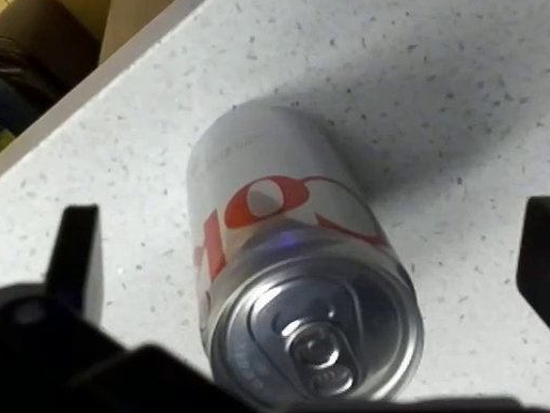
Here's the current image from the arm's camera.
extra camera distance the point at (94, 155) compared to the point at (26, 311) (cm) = 17.0
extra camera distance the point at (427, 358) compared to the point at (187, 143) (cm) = 6.2
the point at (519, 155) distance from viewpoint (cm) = 30.7
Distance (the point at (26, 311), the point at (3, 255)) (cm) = 19.7
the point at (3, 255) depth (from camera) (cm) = 29.4
